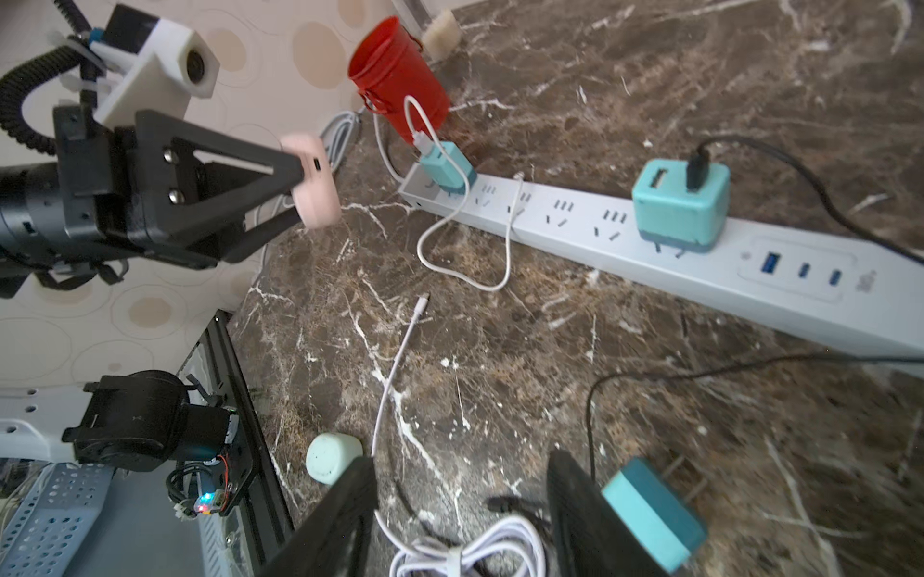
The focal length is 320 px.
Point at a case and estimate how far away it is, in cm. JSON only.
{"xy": [312, 180], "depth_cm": 20.3}
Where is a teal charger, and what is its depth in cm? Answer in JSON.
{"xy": [444, 169], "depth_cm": 30.6}
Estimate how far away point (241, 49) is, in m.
0.563
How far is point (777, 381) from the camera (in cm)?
17.6
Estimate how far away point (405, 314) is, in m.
0.360
